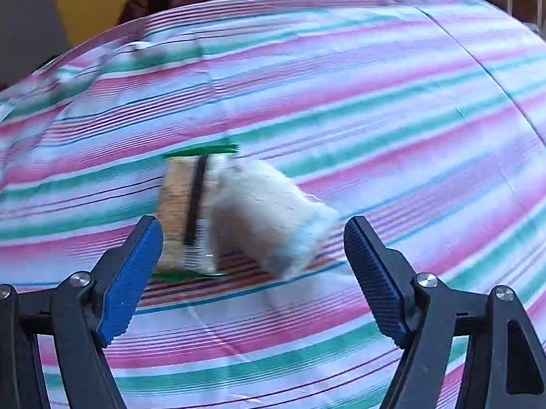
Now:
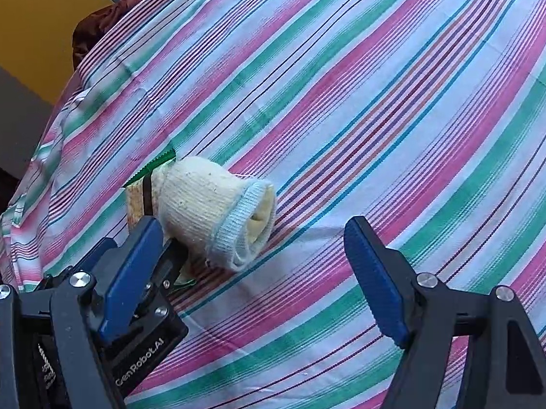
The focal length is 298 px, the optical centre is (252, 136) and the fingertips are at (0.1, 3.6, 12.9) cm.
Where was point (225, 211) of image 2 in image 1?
[303, 223]
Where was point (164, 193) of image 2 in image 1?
[239, 183]
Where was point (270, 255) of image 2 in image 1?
[305, 276]
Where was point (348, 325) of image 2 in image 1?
[356, 353]
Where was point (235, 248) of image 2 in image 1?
[300, 256]
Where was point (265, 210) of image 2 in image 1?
[324, 235]
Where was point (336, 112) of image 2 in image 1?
[391, 182]
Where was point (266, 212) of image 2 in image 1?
[325, 237]
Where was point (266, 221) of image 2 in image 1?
[321, 245]
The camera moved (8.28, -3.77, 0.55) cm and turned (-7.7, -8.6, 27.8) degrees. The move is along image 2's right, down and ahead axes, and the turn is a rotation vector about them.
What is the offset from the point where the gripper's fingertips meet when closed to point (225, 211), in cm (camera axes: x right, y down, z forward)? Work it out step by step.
In image 1: (303, 223)
Lens distortion: small
With the camera's turn undone = (303, 223) rotated by (7.7, 8.6, -27.8) degrees = (374, 140)
Parallax in x = 374 - 225 = 149 px
Pixels from centre = 374 - 252 = 122 px
Depth = (focal length × move right - pixels from centre × move ahead) / parallax = (298 × 8.28 - 122 × 0.55) / 149 = (2467.44 - 67.1) / 149 = 2400.34 / 149 = 16.1 cm
Right of the camera ≈ -1.5 cm
Down from the camera ≈ 4.2 cm
From the fingertips = (right, down, depth) - fingertips = (-1.5, 4.2, 16.1) - (0.1, 3.6, 12.9) = (-1.6, 0.6, 3.2) cm
Between the fingers? no
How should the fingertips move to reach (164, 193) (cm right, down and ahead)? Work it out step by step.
In image 1: (239, 183)
Lens distortion: small
With the camera's turn undone = (239, 183) rotated by (7.7, 8.6, -27.8) degrees = (296, 134)
Parallax in x = 296 - 164 = 132 px
Pixels from centre = 296 - 252 = 44 px
Depth = (focal length × move right - pixels from centre × move ahead) / parallax = (298 × 8.28 - 44 × 0.55) / 132 = (2467.44 - 24.2) / 132 = 2443.24 / 132 = 18.5 cm
Right of the camera ≈ -5.8 cm
Down from the camera ≈ 3.7 cm
From the fingertips = (right, down, depth) - fingertips = (-5.8, 3.7, 18.5) - (0.1, 3.6, 12.9) = (-5.9, 0.1, 5.6) cm
Between the fingers? no
